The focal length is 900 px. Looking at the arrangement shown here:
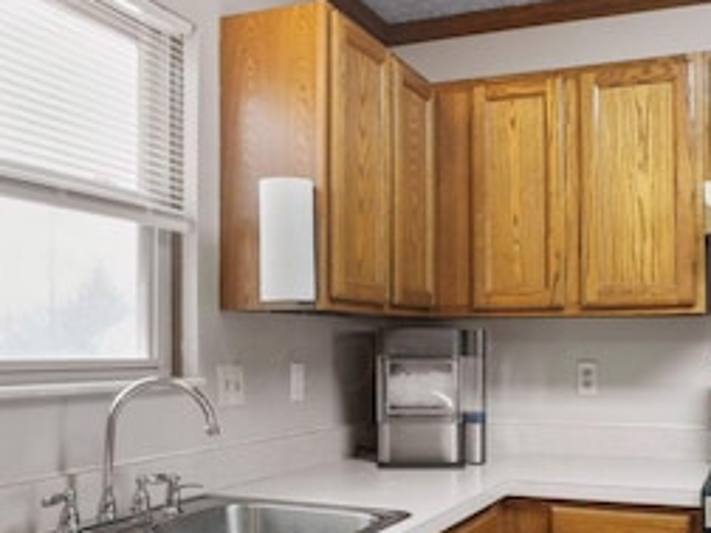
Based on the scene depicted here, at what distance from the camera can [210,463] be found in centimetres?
223

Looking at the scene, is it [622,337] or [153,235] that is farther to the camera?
[622,337]

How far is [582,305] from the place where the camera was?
2.71 meters

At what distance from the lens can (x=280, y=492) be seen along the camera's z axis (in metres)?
2.18

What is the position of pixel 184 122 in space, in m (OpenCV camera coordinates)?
(-0.42, -0.35, 2.30)

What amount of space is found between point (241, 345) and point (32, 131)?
2.58ft

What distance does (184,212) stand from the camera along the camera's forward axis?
2.26m

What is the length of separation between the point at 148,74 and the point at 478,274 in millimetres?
1188

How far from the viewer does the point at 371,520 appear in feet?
6.03

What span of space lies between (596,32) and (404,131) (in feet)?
2.75

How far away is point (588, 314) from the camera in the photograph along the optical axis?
2.72m

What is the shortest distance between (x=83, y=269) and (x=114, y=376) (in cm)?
25

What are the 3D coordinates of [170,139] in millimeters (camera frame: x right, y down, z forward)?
(-446, -301, 2271)

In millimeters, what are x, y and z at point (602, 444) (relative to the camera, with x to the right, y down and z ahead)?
(828, 597, 2920)

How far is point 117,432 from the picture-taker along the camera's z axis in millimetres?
1968

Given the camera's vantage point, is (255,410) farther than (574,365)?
No

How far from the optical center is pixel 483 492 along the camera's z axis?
2233 mm

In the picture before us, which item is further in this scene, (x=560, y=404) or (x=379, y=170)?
(x=560, y=404)

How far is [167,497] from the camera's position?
6.44 ft

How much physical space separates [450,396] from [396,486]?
1.52 feet

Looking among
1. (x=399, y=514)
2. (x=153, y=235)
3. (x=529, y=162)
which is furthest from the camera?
(x=529, y=162)

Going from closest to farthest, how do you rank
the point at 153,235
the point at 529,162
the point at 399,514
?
1. the point at 399,514
2. the point at 153,235
3. the point at 529,162

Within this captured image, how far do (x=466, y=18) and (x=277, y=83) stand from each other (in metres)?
1.13
